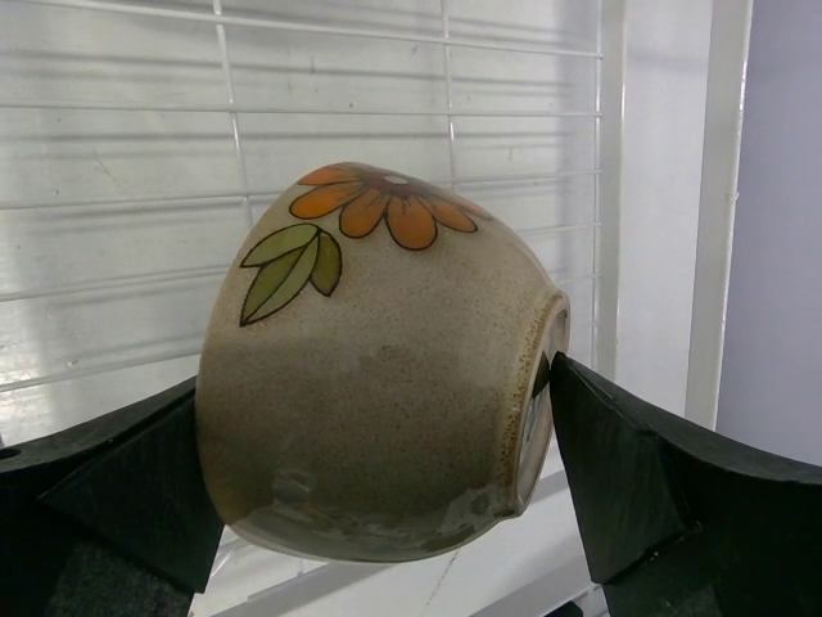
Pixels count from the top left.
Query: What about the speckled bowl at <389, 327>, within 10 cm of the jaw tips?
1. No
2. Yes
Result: 2
